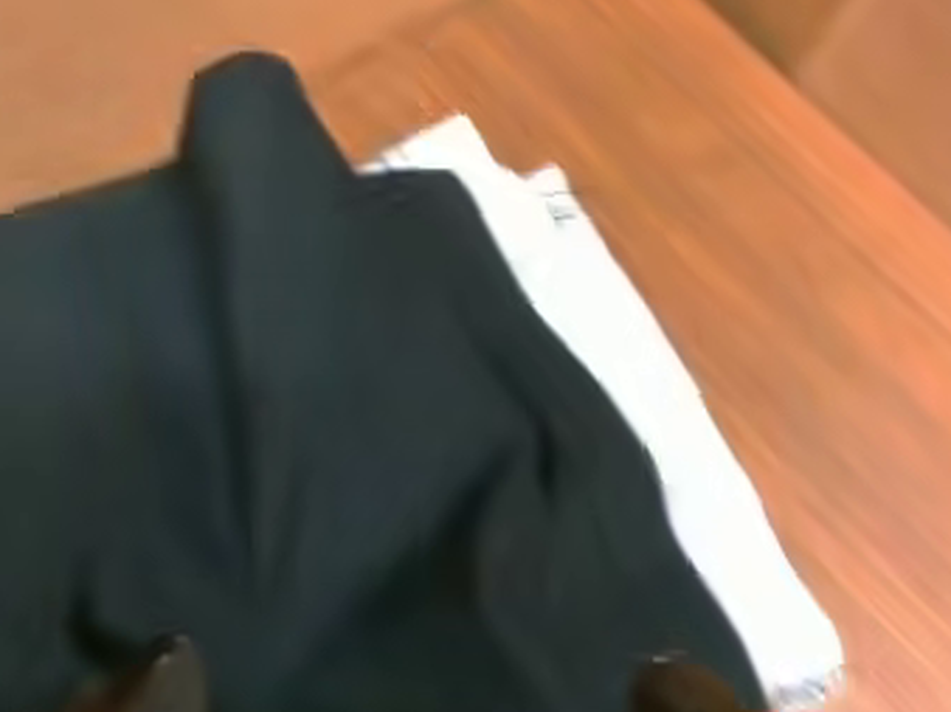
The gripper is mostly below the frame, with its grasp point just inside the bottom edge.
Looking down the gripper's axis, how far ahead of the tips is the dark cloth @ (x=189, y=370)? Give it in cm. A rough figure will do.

16cm

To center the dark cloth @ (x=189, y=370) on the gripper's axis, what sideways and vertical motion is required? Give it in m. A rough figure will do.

left: 0.07m, down: 0.05m

